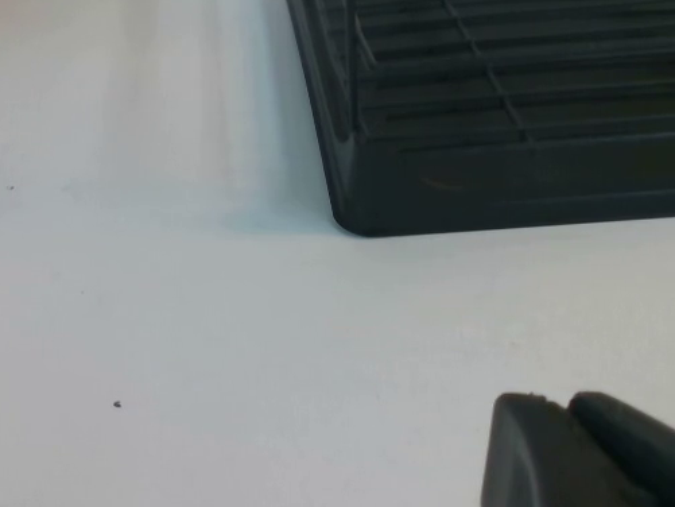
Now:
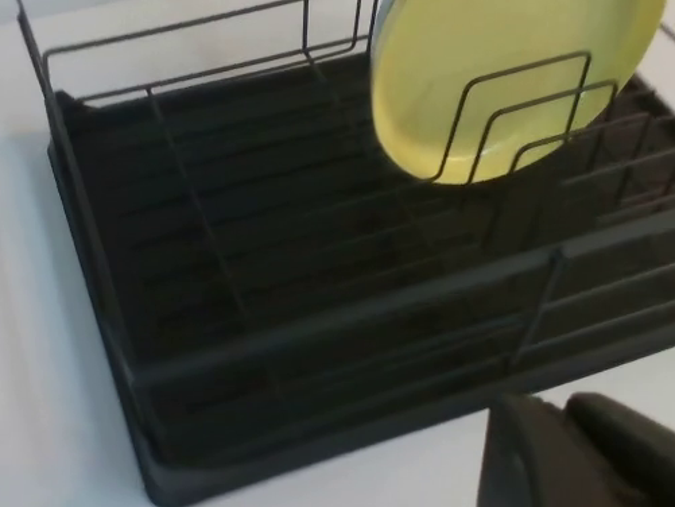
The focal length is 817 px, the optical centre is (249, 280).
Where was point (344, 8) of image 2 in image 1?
out of view
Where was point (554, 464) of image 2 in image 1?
on the gripper
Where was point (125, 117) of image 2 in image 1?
out of view
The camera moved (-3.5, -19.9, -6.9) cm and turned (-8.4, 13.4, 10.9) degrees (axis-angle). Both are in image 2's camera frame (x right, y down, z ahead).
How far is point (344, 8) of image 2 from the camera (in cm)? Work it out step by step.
Same point in image 1: out of view, so can't triangulate
Depth ≈ 67.7 cm
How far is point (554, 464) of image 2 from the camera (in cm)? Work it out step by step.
Same point in image 1: it moves with the camera, so can't triangulate
Depth ≈ 9.6 cm
